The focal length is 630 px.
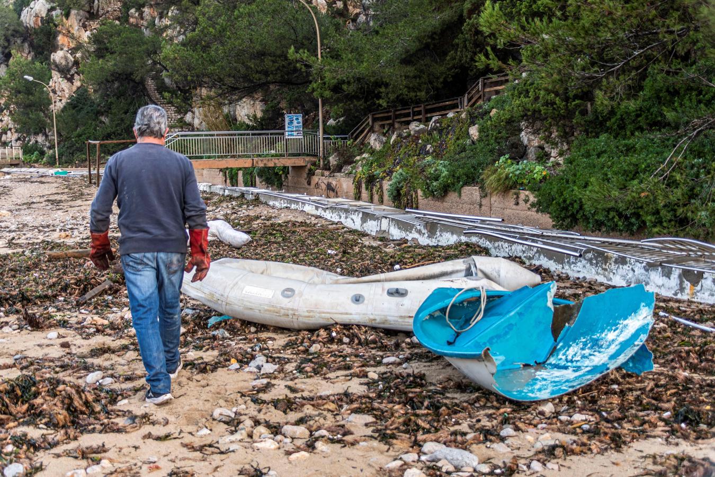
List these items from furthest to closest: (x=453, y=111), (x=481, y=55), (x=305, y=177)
(x=305, y=177) > (x=453, y=111) > (x=481, y=55)

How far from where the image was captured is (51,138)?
5809cm

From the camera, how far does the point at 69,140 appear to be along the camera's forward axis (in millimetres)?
54531

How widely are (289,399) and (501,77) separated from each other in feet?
55.9

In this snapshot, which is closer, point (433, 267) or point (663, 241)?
point (433, 267)

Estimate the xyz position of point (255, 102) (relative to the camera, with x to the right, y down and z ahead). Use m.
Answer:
(-6.19, -8.28, 38.53)

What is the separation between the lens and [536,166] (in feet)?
45.2

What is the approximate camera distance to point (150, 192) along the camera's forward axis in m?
4.18

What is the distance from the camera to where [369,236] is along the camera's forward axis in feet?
41.6

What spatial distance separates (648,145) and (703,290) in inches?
188

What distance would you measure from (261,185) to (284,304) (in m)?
22.6

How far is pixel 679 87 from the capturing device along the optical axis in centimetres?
1102

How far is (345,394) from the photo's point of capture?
4.53 m

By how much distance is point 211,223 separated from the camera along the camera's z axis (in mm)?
12680

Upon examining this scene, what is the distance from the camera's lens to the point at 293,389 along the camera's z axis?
468cm

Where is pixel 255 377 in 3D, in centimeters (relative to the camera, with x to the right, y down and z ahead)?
(-80, 109, 500)

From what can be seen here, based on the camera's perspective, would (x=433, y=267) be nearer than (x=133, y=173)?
No

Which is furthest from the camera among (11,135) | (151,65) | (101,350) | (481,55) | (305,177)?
(11,135)

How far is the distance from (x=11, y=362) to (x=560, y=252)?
22.1 ft

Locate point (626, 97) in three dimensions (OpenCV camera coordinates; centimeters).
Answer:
(502, -263, 1184)

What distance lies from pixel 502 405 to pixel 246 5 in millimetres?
28893

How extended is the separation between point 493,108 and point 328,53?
9830 millimetres

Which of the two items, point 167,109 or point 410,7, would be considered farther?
point 167,109
